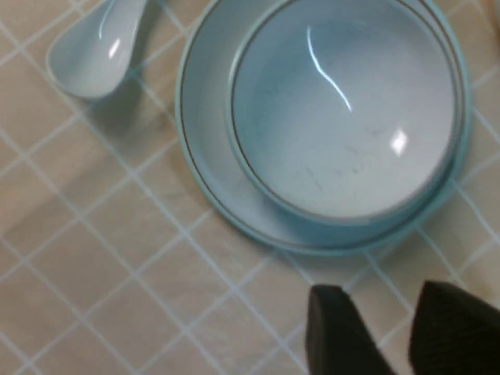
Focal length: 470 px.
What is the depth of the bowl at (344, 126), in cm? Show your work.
Real span ~ 14.0 cm
Edges: (227, 113), (457, 113)
Apparent span = 457 - 227 = 230 px
Distance = focal length * real span / apparent span = 470 * 14.0 / 230 = 28.6 cm
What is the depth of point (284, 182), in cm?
28.3
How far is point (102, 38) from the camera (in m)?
0.263
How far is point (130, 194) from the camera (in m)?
0.276
